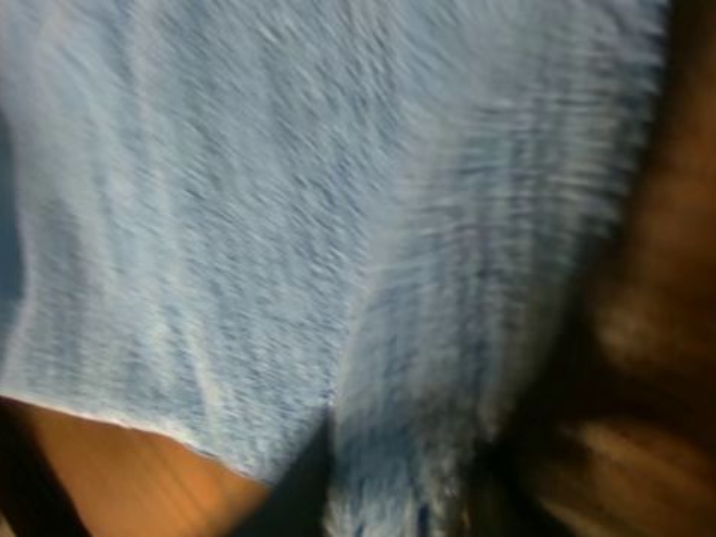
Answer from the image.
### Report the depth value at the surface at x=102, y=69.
Approx. 6.1 inches.

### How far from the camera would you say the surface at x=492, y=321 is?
Approx. 3.3 inches.

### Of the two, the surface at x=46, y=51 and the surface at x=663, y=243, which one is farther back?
The surface at x=46, y=51.

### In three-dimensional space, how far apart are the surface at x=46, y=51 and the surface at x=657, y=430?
Approx. 8.4 inches.

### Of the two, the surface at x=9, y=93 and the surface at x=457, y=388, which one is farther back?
The surface at x=9, y=93.

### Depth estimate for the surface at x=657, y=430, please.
Approx. 2.8 inches.

